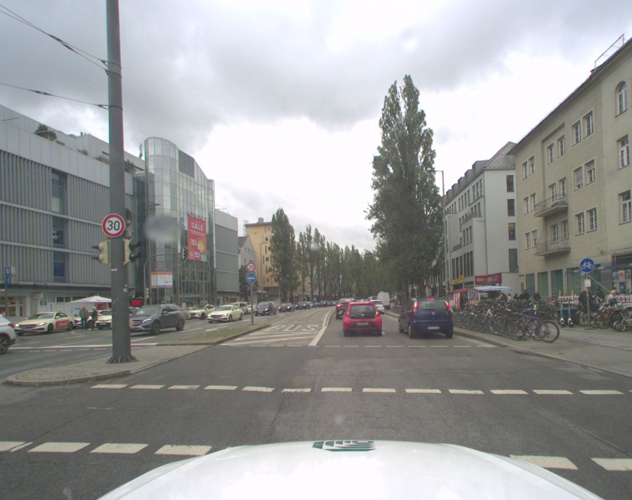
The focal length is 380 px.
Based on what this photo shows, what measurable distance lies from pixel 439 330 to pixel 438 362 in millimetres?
4947

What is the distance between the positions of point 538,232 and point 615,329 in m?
28.1

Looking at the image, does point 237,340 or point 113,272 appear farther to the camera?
point 113,272

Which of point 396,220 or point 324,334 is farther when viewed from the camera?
point 396,220

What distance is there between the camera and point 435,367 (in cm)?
796

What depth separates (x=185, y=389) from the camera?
667 cm

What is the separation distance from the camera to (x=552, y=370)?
7.18 metres

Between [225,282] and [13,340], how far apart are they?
65160mm

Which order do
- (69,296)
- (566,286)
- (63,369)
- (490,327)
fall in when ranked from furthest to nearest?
(69,296)
(566,286)
(490,327)
(63,369)

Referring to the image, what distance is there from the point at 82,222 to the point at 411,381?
52581mm

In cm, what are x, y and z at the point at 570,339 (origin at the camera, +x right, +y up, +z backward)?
(825, -285, -1146)

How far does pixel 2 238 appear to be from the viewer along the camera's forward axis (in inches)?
1582

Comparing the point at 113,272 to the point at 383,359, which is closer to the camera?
the point at 383,359

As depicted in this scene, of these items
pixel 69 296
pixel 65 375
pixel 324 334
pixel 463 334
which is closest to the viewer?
pixel 65 375

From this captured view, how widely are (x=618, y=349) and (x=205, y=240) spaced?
6121 cm

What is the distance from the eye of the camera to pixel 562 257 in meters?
34.0

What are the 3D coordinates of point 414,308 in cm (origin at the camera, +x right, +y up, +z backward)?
(372, -218, -1376)

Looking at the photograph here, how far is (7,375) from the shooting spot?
9.16 metres

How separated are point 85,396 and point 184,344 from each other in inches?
279

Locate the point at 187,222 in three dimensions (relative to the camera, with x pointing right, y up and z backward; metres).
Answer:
(-19.55, 3.78, -60.28)

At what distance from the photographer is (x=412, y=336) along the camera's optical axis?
1382cm

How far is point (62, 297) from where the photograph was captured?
4717 cm

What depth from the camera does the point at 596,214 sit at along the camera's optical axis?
29.8m
